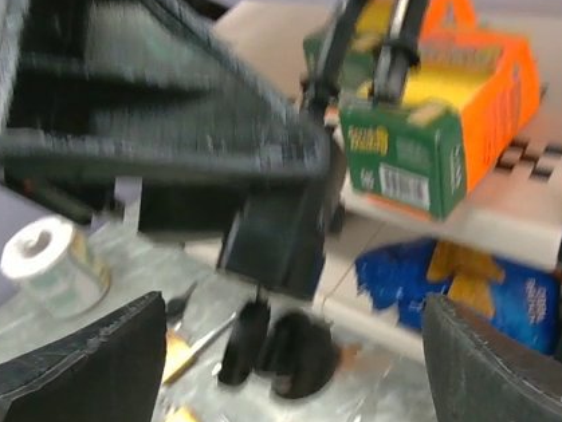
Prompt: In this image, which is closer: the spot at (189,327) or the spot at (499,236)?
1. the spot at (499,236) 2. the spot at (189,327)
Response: 1

